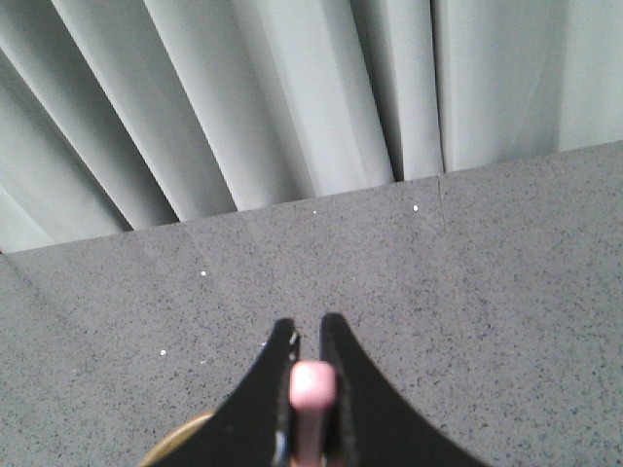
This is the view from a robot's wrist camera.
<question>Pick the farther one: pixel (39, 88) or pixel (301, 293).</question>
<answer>pixel (39, 88)</answer>
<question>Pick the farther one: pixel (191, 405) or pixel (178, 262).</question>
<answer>pixel (178, 262)</answer>
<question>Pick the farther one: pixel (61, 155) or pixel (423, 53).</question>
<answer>pixel (61, 155)</answer>
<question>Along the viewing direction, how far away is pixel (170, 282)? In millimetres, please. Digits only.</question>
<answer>498</answer>
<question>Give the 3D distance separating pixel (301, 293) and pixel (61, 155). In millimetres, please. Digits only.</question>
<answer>344</answer>
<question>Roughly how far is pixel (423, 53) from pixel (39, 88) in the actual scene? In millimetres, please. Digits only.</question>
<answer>385</answer>
